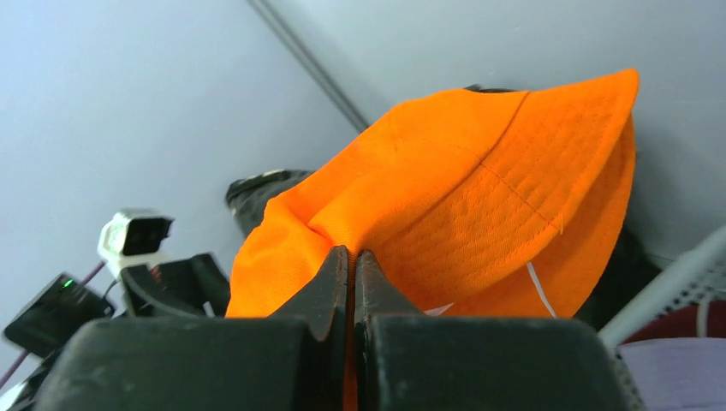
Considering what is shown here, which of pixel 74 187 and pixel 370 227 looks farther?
pixel 74 187

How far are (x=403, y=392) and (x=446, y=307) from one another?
0.13 meters

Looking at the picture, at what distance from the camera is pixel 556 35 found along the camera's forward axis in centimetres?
33.2

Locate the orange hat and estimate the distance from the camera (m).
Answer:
(479,188), 0.164 m

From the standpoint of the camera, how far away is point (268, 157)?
0.77 m

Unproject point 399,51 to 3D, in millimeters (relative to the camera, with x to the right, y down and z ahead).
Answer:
(59, -228, 533)

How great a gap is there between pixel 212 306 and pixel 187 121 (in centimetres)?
45.3

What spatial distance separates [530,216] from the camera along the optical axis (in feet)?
0.54

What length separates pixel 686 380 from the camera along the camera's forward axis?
11.18 inches

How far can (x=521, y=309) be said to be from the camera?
174 millimetres

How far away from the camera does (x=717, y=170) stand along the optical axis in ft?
1.06

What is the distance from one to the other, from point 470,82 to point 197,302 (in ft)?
1.35

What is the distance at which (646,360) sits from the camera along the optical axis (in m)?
0.29

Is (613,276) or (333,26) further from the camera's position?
(333,26)

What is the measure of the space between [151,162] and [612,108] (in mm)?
719

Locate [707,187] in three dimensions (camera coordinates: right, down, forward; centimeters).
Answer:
(32.7, -2.1, 34.3)

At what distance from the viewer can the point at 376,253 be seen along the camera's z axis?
148 mm

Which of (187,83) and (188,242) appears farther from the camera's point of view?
(188,242)
